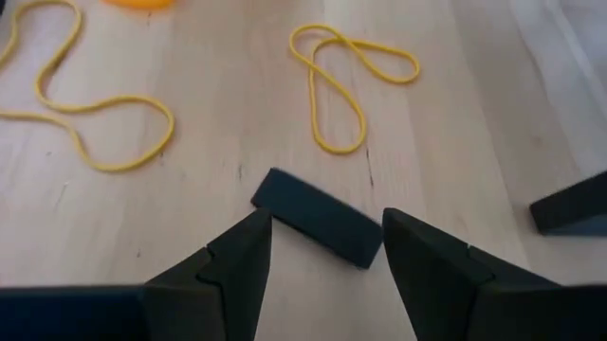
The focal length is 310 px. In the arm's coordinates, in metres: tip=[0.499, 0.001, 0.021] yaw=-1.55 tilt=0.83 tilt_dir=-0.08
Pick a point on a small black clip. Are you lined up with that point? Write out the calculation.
Small black clip: at (318, 220)
Where the gripper would land, going straight down: (321, 238)
Offset right in the picture ≈ -0.001 m
Offset up in the picture ≈ 0.008 m
Picture right, in the arm's axes = (cos(yaw), sin(yaw)) = (cos(-1.55), sin(-1.55)) = (0.021, -1.000)
Picture up, in the arm's axes = (-sin(yaw), cos(yaw)) = (1.000, 0.021)
Move = offset right * picture right + offset up * picture up = -0.001 * (0.021, -1.000) + 0.008 * (1.000, 0.021) = (0.008, 0.001) m
Goal = tip + move = (0.499, 0.001) + (0.008, 0.001) = (0.507, 0.002) m
Distance to move = sqrt(0.008^2 + 0.001^2) = 0.008 m
Lined up (within 0.02 m)? 0.008 < 0.02, so yes
